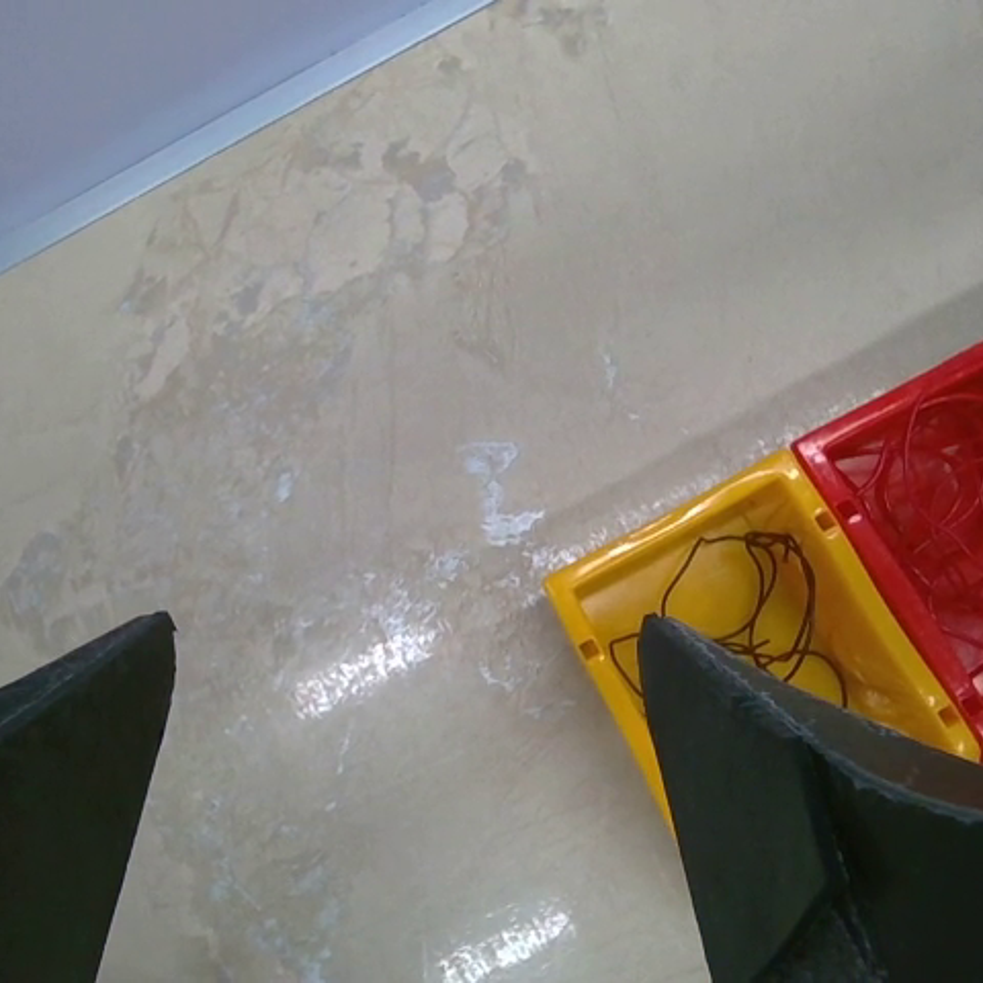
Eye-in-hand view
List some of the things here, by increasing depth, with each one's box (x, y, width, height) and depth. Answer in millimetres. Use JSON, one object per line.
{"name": "black cable", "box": [608, 530, 240, 179], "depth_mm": 387}
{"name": "yellow plastic bin", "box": [545, 451, 434, 372], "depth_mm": 405}

